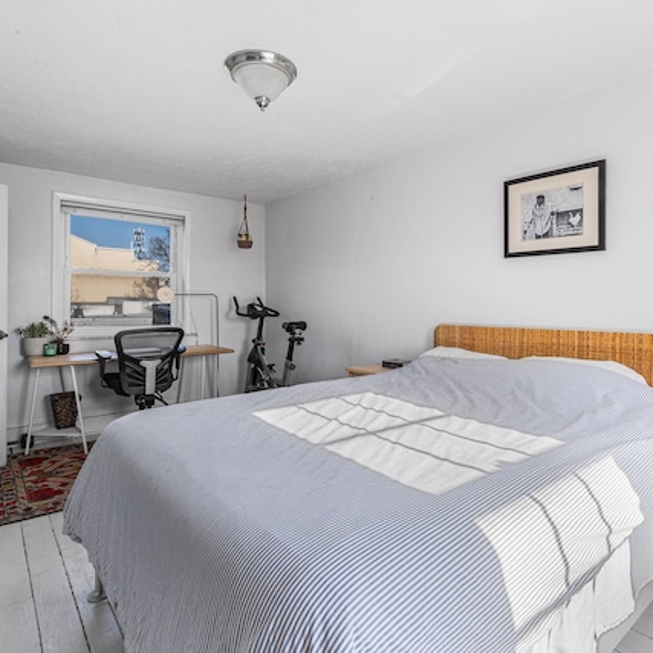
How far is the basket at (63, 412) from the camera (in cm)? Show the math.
Endpoints: (60, 392), (66, 428)
Real size ≈ 31.2 cm
Size in pixels = √((66 - 60)² + (428 - 392)²) = 36 px
Focal length ≈ 460 px
Depth = focal length · real size / size in pixels = 460 · 31.2 / 36 = 398.7 cm
